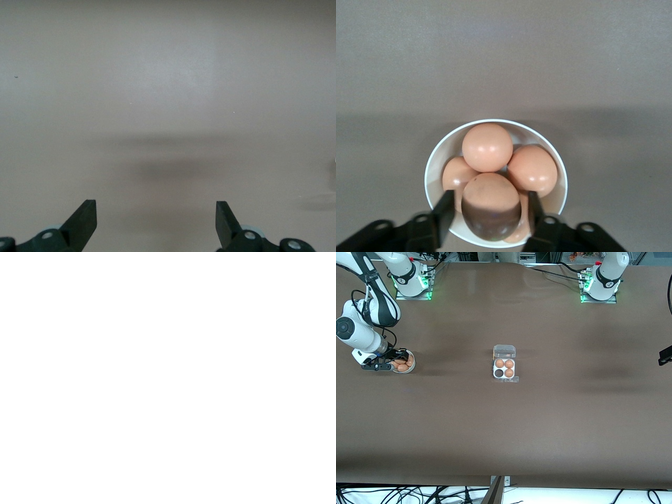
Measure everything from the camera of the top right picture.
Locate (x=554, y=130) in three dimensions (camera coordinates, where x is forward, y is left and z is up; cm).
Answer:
(20.2, -4.9, -0.4)

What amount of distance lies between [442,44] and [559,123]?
5.27 inches

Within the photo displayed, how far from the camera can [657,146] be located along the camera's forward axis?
0.20 metres

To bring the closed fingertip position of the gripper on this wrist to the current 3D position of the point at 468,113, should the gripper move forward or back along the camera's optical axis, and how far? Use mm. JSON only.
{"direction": "forward", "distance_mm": 37}

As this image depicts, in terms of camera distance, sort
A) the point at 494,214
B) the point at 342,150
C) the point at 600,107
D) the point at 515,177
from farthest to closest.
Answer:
the point at 342,150, the point at 600,107, the point at 515,177, the point at 494,214

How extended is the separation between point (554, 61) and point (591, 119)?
67mm

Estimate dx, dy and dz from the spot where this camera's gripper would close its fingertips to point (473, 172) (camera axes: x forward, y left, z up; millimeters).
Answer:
(15, 17, 20)

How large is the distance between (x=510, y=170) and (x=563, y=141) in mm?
68

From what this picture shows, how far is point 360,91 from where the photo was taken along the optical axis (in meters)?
0.20

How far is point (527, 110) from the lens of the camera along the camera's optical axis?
0.20 metres

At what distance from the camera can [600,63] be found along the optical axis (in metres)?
0.18

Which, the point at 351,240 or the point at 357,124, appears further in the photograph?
the point at 357,124

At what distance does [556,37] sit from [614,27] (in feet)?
0.17

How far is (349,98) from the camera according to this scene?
201 mm

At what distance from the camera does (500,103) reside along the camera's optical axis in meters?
0.20

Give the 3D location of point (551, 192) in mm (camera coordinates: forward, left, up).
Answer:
(182, -41, -59)

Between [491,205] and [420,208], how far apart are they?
13.3 cm

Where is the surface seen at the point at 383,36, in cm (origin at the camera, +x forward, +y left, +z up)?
(18.6, 11.2, 8.4)

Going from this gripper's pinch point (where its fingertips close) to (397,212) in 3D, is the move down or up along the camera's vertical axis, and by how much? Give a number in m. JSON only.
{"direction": "down", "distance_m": 0.038}

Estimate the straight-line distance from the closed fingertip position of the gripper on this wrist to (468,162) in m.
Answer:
0.04

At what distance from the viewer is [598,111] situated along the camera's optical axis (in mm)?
196

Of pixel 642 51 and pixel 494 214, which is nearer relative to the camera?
pixel 494 214

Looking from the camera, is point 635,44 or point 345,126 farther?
point 345,126

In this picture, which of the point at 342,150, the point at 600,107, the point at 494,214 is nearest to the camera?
the point at 494,214

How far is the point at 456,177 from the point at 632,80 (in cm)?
18.4

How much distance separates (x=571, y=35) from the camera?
18.1 centimetres

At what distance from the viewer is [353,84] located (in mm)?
198
